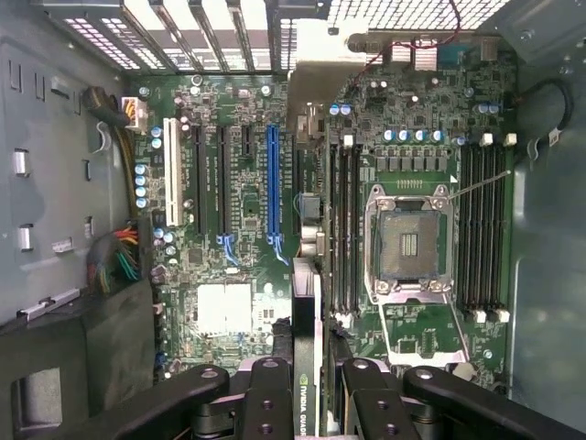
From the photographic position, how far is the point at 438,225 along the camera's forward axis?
0.31 meters

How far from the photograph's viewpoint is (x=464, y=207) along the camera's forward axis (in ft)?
1.00

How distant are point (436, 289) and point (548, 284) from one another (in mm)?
81

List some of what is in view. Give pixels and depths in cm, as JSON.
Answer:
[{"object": "motherboard", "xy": [403, 137], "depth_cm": 29.4}, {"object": "graphics card", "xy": [309, 348], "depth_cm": 13.3}, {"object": "empty processor socket", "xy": [409, 240], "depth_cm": 30.8}]

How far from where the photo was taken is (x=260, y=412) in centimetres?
8.0

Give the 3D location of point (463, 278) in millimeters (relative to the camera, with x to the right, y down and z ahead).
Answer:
(148, 46, 309)

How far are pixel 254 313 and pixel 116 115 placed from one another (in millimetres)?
185

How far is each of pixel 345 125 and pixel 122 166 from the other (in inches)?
7.31

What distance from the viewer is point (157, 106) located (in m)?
0.29

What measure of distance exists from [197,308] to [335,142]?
17.9 centimetres

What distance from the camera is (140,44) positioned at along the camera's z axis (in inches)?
9.23

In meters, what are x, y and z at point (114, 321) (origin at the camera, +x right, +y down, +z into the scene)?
(-0.111, 0.061, 0.225)

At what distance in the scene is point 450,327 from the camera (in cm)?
31.5

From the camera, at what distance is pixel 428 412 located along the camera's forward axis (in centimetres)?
9.4

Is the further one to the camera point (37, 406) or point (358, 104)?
point (358, 104)

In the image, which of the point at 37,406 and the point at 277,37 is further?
the point at 277,37

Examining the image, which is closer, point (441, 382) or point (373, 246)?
point (441, 382)

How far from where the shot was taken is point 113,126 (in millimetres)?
268
